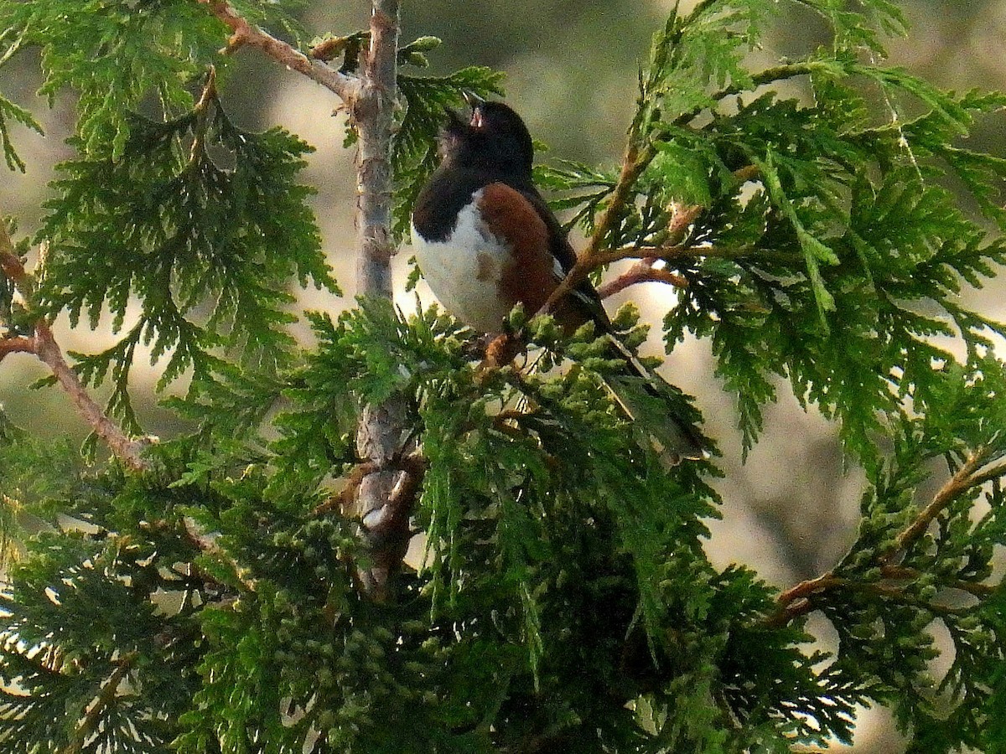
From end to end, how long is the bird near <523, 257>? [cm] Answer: 19.4 cm
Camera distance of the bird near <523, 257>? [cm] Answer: 83.8 cm
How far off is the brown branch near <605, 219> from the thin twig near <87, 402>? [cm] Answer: 27.7 cm
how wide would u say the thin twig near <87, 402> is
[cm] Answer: 0.9 cm
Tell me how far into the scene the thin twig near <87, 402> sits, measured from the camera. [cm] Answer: 80.4 cm
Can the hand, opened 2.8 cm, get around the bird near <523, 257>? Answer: no
